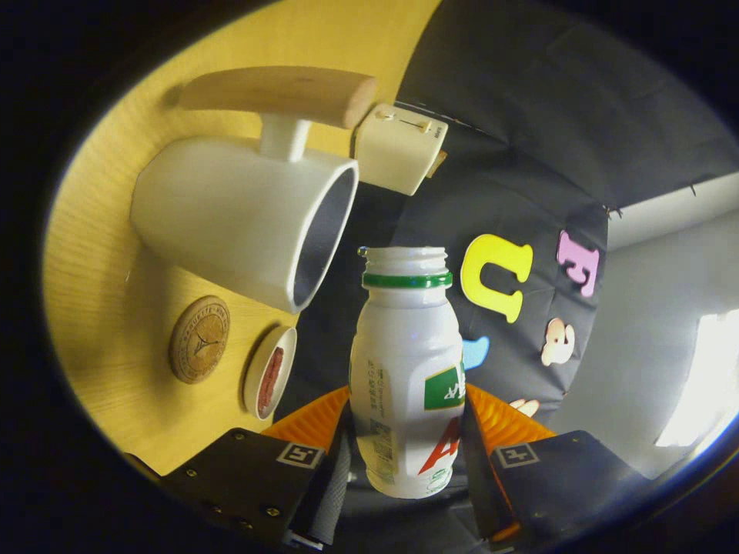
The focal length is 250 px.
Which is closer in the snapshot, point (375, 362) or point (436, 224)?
point (375, 362)

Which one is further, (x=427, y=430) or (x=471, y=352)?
(x=471, y=352)

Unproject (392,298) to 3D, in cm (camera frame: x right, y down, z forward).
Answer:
(0.8, 0.9, 9.1)

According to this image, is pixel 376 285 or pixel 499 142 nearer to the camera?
pixel 376 285

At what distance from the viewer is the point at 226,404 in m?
0.25

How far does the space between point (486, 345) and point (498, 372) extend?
132mm

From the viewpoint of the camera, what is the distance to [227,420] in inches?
9.94

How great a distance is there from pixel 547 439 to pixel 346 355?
0.71m

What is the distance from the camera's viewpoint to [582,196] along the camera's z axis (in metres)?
0.79

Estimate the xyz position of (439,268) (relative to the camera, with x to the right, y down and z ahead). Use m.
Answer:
(0.026, -0.004, 0.093)

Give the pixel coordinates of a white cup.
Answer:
[237, 216]

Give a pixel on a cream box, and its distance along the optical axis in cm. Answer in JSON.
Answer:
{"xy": [399, 146], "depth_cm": 35.7}

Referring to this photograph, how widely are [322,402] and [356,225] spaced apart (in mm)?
674

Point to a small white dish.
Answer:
(269, 371)

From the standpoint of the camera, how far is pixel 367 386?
9.2 centimetres

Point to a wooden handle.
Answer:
(276, 91)

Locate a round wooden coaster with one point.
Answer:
[198,339]

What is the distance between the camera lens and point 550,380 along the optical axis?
73.0 cm

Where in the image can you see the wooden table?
(98, 255)

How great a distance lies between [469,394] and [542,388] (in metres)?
0.97

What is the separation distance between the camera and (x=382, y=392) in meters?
0.09

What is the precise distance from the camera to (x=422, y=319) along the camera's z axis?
8.8cm

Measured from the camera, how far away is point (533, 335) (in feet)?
2.43
